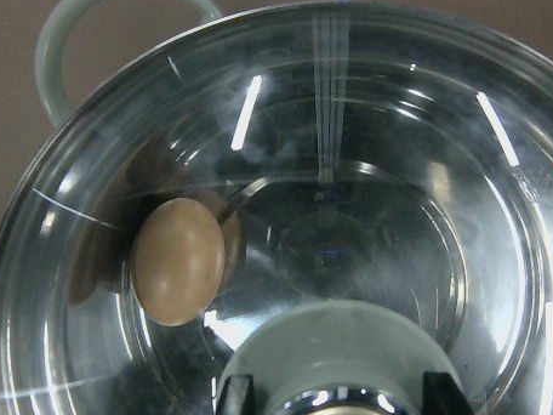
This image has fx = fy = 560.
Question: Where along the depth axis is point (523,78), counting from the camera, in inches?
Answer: Approximately 6.9in.

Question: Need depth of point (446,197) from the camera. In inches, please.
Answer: The depth is 10.3in.

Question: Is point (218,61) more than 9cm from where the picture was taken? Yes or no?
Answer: Yes.

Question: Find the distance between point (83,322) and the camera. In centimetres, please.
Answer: Somewhere near 21.6cm.

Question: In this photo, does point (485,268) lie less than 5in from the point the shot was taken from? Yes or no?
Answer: No.

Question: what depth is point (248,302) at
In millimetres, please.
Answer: Approximately 281mm.

